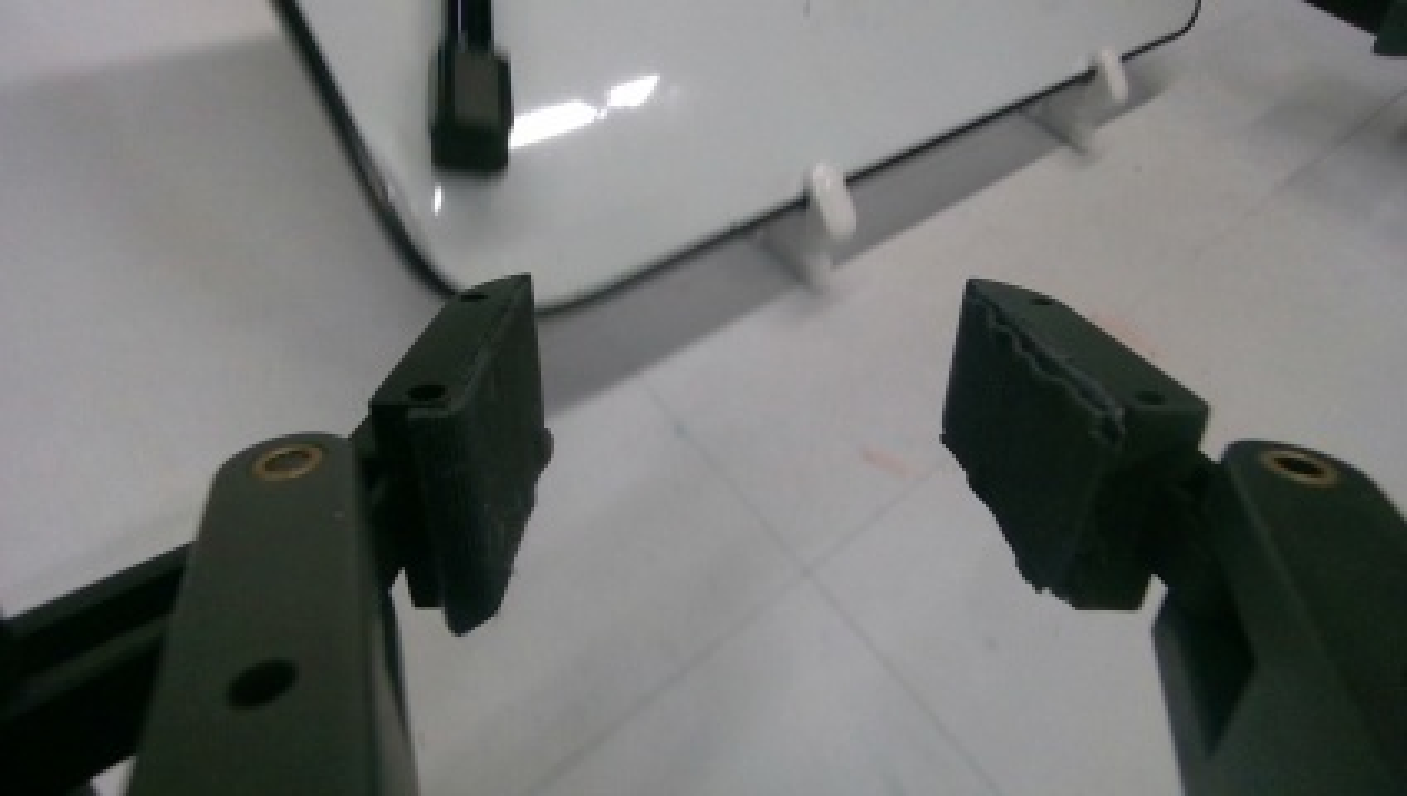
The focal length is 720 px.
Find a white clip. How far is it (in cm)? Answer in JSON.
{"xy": [804, 240], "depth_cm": 22.4}
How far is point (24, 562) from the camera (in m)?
0.15
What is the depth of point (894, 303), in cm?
23.9
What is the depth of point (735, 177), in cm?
19.9
